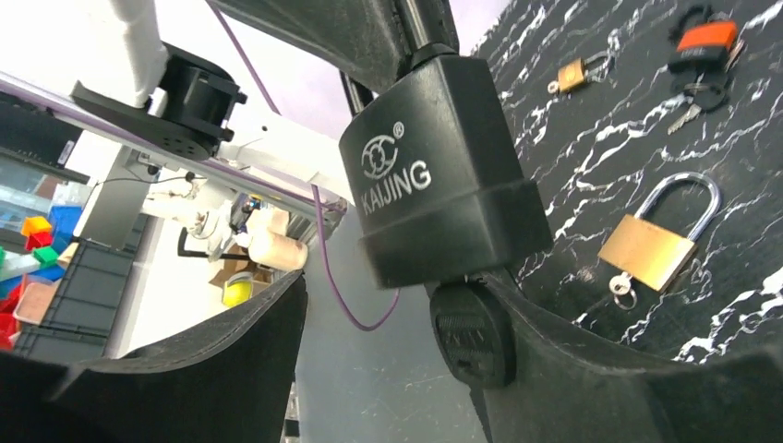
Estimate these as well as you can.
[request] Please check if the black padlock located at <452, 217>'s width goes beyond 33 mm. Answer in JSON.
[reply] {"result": true}
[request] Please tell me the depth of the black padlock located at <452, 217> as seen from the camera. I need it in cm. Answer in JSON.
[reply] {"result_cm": 8.7}
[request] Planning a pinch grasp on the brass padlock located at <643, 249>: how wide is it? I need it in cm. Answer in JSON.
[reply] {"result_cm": 6.3}
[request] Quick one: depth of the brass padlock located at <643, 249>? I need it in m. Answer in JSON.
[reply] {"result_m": 0.364}
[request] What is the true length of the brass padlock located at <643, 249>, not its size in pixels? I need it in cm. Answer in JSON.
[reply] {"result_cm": 13.3}
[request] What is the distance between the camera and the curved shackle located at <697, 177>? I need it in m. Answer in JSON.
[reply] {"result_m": 0.359}
